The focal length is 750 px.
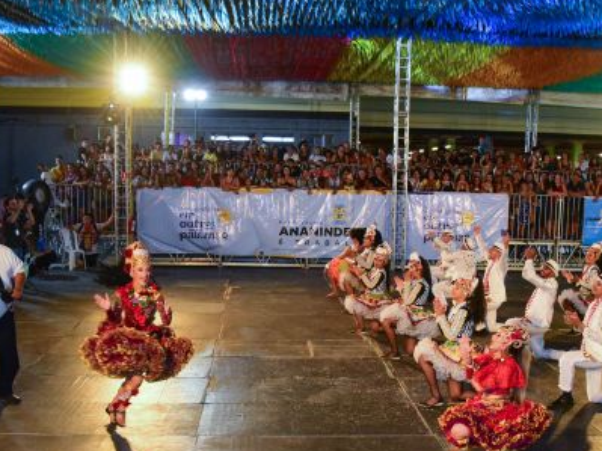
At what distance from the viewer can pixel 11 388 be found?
8.01m

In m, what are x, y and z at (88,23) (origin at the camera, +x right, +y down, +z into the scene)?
(-3.65, -3.46, 13.29)

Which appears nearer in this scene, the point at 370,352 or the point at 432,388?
the point at 432,388

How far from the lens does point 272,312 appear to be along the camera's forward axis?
13.0 m

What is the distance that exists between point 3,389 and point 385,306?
5110mm

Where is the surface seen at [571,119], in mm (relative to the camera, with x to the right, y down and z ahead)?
(10509, -4084, 29143)

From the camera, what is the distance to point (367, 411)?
7.75 meters

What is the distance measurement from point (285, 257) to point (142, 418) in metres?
11.3

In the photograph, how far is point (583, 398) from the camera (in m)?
8.41

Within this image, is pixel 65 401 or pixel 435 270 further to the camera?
pixel 435 270

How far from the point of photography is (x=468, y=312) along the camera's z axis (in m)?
7.81

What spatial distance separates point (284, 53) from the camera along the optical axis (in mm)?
18455

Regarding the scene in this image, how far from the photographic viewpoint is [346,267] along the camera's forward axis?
12454 mm

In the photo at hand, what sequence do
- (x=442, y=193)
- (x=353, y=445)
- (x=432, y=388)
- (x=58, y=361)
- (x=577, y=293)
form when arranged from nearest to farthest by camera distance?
(x=353, y=445) → (x=432, y=388) → (x=58, y=361) → (x=577, y=293) → (x=442, y=193)

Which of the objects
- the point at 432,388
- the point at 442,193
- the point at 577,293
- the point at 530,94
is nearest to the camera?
the point at 432,388

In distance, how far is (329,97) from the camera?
23.4 m

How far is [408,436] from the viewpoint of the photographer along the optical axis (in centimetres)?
698

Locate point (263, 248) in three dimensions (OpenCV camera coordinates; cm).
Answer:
(-92, 57, 1853)

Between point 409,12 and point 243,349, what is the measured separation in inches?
226

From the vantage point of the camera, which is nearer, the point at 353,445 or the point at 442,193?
the point at 353,445

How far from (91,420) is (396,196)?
10679mm

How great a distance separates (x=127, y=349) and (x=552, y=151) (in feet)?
95.6

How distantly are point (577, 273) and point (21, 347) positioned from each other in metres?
13.2
